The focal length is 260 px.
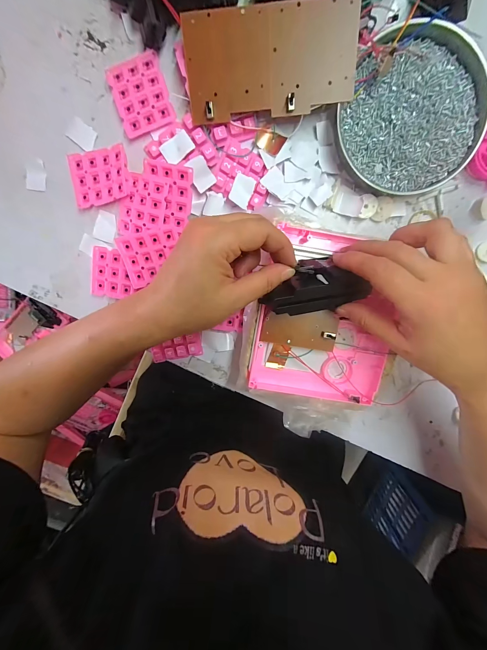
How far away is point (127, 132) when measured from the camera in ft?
0.820

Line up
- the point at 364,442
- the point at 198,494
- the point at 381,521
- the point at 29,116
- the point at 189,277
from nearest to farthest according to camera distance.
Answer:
the point at 189,277 → the point at 198,494 → the point at 29,116 → the point at 364,442 → the point at 381,521

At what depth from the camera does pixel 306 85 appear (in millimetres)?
230

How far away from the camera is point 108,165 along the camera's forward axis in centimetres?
25.2

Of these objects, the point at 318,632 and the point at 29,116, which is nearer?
the point at 318,632

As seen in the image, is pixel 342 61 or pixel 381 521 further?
pixel 381 521

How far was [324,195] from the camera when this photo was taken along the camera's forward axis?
267 millimetres

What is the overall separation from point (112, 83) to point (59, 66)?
5.5cm

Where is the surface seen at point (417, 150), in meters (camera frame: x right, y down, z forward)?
(0.170, -0.171, 0.256)

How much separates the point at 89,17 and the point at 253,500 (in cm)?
44.9

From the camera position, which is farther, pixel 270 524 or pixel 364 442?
pixel 364 442

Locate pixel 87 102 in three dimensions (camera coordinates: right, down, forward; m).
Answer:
(-0.151, -0.215, 0.252)

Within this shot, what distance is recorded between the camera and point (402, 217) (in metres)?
0.279

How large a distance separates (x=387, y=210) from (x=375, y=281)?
125 mm

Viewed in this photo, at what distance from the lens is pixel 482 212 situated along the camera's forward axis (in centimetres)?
27.6

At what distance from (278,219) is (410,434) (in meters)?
0.307

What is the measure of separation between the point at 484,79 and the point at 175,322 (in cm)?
34.7

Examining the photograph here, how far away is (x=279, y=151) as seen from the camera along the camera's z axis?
260 millimetres

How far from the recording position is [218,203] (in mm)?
272

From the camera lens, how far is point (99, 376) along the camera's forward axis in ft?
0.784

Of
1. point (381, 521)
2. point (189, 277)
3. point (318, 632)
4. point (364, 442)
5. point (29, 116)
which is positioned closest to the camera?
point (189, 277)

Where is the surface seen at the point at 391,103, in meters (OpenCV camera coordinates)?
(0.142, -0.212, 0.250)

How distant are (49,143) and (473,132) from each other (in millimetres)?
408
